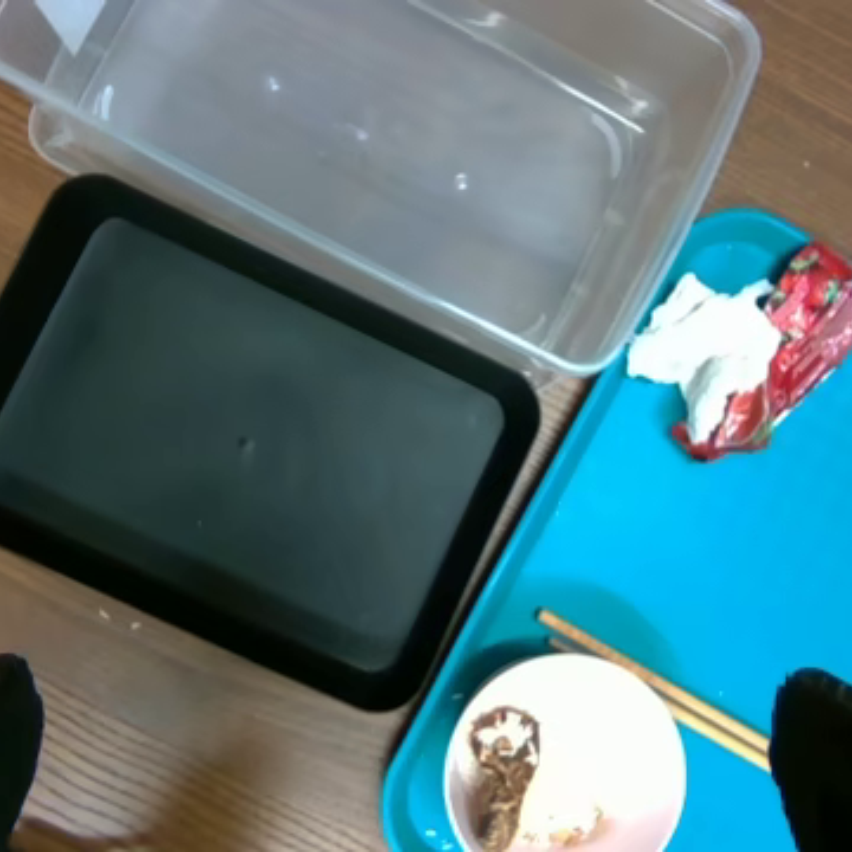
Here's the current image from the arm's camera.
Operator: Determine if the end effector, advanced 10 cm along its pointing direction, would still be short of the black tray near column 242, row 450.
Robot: yes
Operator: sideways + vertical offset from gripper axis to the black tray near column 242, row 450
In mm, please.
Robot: Shift 89 mm to the left and 120 mm down.
